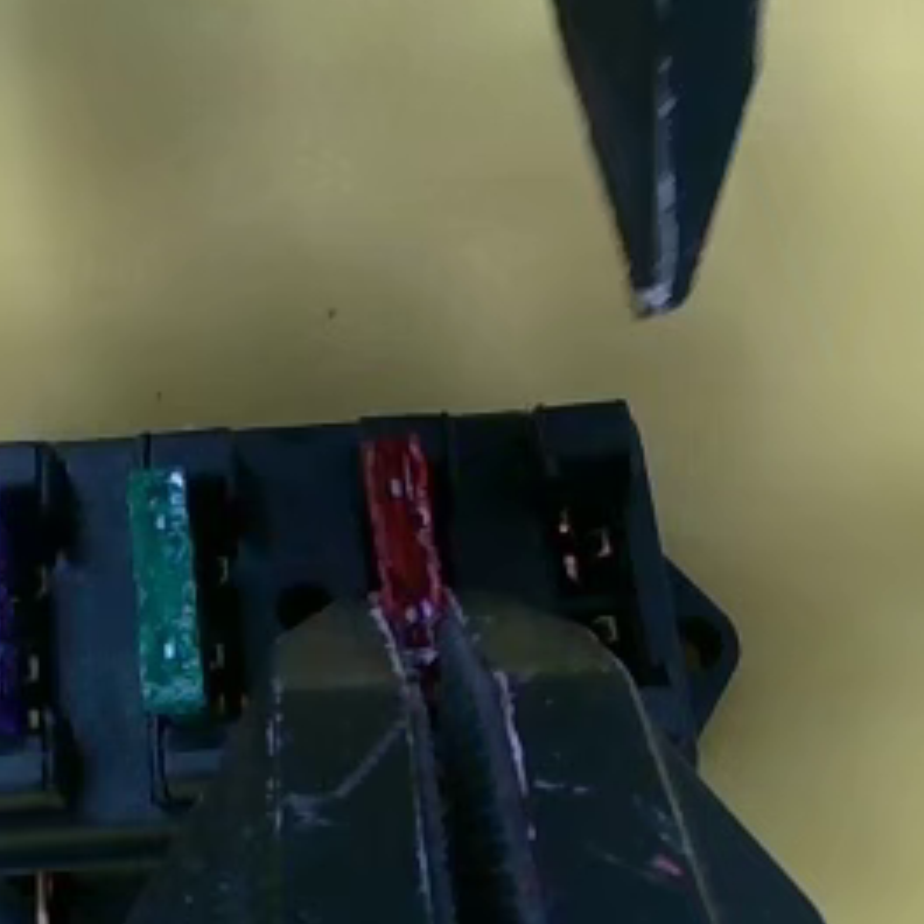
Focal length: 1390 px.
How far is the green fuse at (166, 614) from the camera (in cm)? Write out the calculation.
Real span ~ 2.1 cm
Endpoints: (155, 469), (175, 717)
Span in pixels = sqrt((175 - 155)**2 + (717 - 469)**2) = 249 px
Depth = focal length * real span / span in pixels = 1390 * 2.1 / 249 = 11.7 cm
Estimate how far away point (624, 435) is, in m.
0.12
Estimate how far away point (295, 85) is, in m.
0.16
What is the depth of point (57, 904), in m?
0.12
